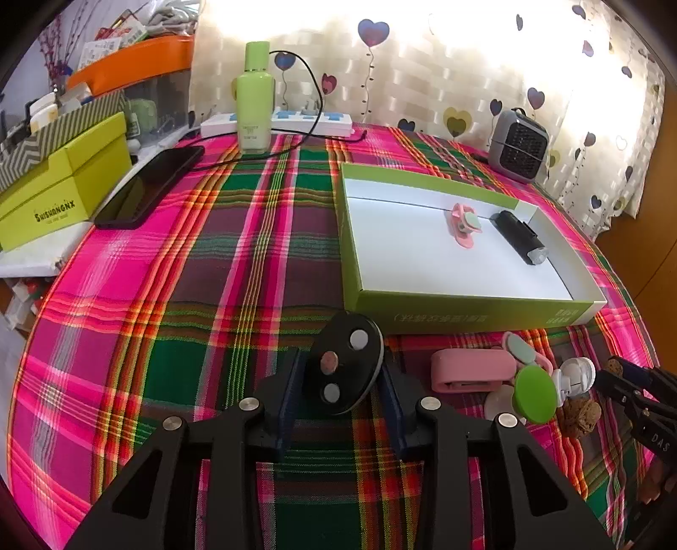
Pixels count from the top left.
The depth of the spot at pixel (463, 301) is 12 centimeters.
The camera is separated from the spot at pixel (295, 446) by 10 centimeters.
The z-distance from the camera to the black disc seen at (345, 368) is 10 centimeters.
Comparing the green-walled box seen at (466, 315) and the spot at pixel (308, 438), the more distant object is the green-walled box seen at (466, 315).
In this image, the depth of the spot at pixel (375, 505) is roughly 8 centimeters.
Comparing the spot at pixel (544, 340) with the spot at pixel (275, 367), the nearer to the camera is the spot at pixel (275, 367).
